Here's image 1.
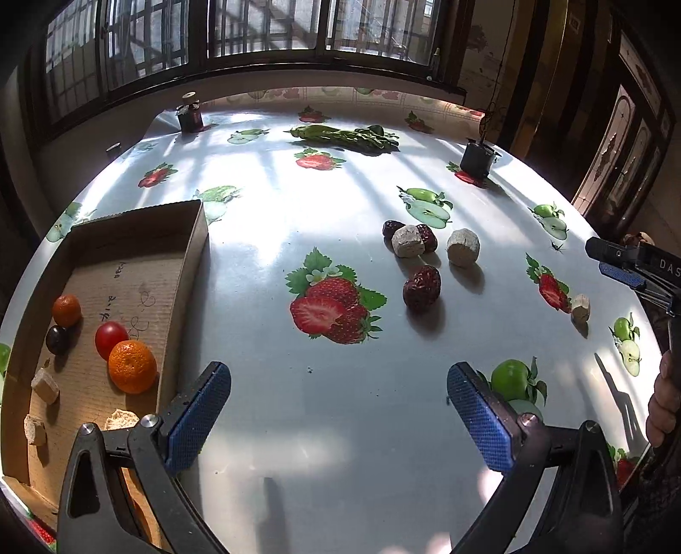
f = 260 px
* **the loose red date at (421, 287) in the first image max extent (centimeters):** 4
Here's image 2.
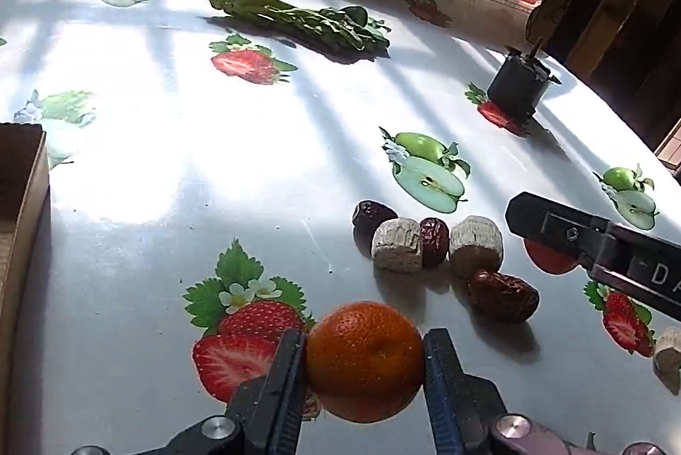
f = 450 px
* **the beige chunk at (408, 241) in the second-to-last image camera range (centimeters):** 22
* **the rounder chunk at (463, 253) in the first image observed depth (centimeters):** 23
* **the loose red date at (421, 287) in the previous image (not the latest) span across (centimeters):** 3
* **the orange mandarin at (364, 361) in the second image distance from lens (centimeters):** 11
